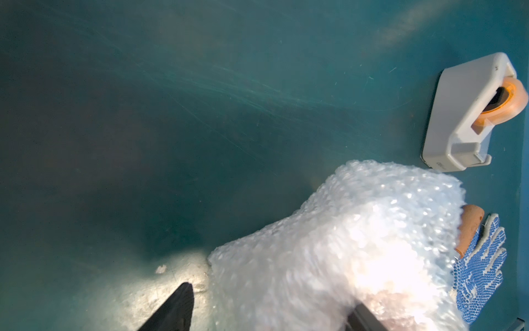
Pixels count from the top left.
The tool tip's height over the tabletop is five centimetres.
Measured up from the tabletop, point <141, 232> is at zero centimetres.
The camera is thirteen centimetres above the tabletop.
